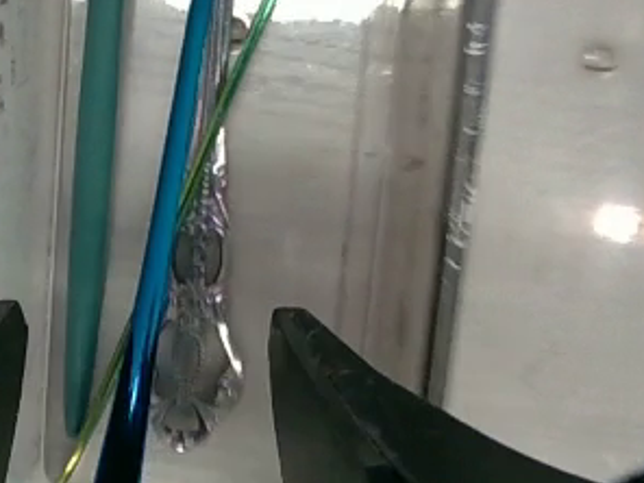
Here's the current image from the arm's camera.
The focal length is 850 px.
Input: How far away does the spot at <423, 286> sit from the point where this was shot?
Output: 19.9 centimetres.
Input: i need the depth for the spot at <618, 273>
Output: 20.2 centimetres.
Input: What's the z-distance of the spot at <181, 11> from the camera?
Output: 18.5 centimetres.
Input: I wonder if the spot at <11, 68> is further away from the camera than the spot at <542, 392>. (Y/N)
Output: N.
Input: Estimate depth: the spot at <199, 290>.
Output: 19.1 centimetres.
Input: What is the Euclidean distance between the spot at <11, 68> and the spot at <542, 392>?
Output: 14.0 centimetres.
